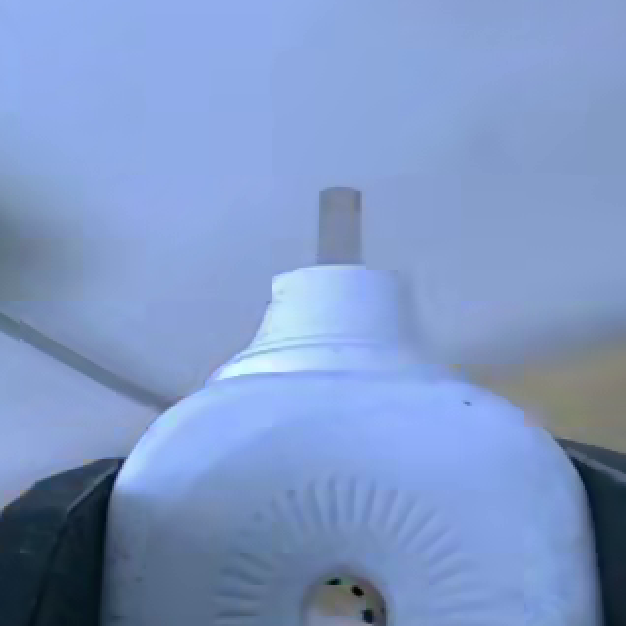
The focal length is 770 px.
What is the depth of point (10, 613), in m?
0.063
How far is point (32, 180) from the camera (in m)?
0.264
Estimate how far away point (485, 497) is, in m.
0.079
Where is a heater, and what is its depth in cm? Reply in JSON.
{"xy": [351, 613], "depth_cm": 8.0}
